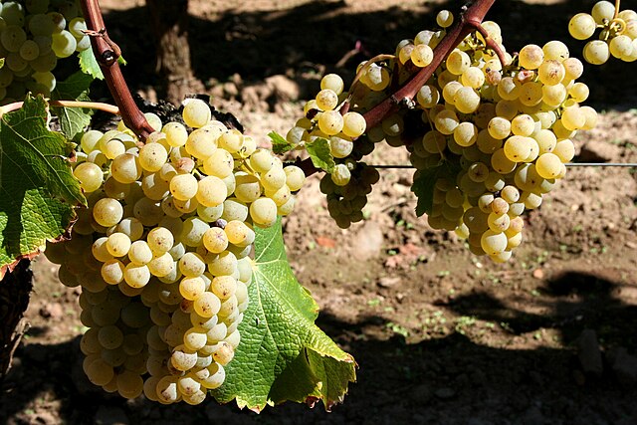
So how far away from us is the green leaf at (283, 340) in this picture? I need it in cm. No need to be exact.
Answer: Approx. 62 centimeters.
what is distance of the grape bunch at (167, 252) to the camera
I need it in cm. No need to be exact.
Answer: Approx. 53 centimeters.
Checking: how far is the small stone at (589, 352) from my camera right now? I need it in cm. No need to be exact.
Answer: Approx. 128 centimeters.
Less than 130 centimeters from the camera: is that where the point at (46, 149) is? (yes/no)
Answer: Yes.
Depth-wise, which is further back, the point at (417, 232) or the point at (47, 142)?
Answer: The point at (417, 232).
How far back from the lens is the point at (108, 204)? I need it in cm. No need to be exact.
Answer: Approx. 52 centimeters.
